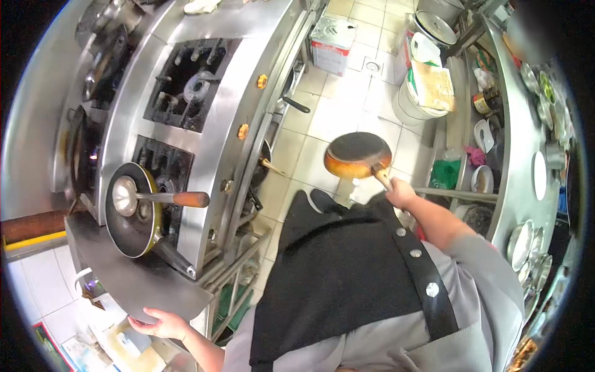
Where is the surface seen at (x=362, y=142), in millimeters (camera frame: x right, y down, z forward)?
(271, -184, 677)

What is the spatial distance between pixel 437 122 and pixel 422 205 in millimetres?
956

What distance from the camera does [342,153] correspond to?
2.231ft

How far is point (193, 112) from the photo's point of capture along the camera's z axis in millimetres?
446

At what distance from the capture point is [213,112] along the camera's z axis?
1.432 feet

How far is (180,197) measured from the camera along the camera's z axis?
0.984ft

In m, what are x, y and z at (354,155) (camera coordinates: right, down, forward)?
(0.228, -0.127, 0.648)

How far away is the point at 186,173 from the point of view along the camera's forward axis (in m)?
0.458

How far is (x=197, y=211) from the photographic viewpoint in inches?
18.12

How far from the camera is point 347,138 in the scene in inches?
28.72

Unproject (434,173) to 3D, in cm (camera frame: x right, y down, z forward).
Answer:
(85.5, -10.2, 89.5)

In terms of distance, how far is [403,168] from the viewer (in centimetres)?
110.9

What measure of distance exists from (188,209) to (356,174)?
1.775ft

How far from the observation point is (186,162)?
45.4cm
